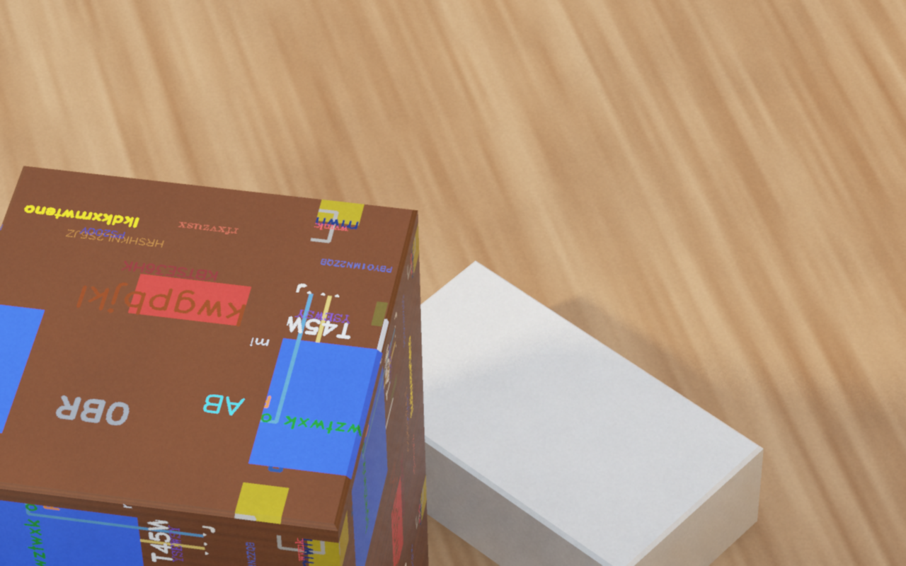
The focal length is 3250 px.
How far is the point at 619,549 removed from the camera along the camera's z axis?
0.635m

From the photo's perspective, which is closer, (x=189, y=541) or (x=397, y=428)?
(x=189, y=541)

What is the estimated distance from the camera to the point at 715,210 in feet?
2.403

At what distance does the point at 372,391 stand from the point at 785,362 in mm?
186

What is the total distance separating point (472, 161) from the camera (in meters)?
0.744

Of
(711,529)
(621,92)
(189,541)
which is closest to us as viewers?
(189,541)

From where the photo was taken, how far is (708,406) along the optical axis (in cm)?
69.3

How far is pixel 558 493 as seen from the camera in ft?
2.116

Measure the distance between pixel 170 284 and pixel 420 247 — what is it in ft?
0.588

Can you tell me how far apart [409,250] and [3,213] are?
7.87 inches

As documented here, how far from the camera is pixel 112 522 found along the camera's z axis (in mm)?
524

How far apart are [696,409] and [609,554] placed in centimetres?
4.2

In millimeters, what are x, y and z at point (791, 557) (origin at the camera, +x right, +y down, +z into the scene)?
(69, 56, 664)

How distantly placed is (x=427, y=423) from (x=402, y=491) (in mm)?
73

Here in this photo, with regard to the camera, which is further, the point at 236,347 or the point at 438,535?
the point at 438,535

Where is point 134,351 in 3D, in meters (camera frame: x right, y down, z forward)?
(-0.053, 0.011, 0.541)

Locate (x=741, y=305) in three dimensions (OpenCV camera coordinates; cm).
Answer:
(6.3, 0.5, 71.3)

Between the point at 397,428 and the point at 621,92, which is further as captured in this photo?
the point at 621,92

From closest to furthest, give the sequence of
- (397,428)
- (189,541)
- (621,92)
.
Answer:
(189,541) → (397,428) → (621,92)

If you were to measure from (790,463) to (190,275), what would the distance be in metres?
0.177

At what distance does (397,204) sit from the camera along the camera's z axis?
0.735 meters

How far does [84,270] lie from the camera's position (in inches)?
21.80

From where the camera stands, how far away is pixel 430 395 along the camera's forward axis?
2.176 ft
